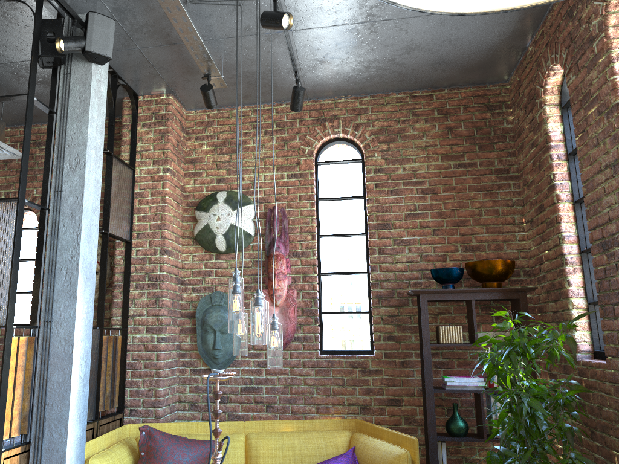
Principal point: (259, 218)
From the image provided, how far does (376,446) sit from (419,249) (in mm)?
1473

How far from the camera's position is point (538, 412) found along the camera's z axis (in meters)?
2.56

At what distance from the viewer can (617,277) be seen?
2565 millimetres

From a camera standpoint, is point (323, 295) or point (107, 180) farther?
point (323, 295)

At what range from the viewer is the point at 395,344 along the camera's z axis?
3975mm

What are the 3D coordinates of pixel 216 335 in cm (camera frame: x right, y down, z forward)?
(-33, 91, 415)

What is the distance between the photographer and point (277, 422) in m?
3.86

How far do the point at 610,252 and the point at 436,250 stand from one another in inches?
58.6

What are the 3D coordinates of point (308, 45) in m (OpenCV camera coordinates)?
(0.34, -1.19, 3.68)

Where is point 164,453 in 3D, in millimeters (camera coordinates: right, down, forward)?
(-585, 1470, 3329)

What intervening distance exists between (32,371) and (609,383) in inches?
118

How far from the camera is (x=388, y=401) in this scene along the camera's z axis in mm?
3900

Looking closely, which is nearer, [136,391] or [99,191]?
[99,191]

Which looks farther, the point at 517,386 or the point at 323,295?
the point at 323,295

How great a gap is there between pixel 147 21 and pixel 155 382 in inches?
98.7

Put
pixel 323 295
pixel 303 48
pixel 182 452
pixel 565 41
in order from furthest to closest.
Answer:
1. pixel 323 295
2. pixel 303 48
3. pixel 182 452
4. pixel 565 41

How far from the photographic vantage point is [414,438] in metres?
3.21

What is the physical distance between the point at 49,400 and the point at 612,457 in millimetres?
2920

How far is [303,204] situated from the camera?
434cm

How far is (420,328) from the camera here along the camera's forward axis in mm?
3861

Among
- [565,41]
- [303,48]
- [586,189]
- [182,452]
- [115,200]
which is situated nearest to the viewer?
[586,189]

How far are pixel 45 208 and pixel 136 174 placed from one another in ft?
4.27

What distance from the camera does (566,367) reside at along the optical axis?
3.28m
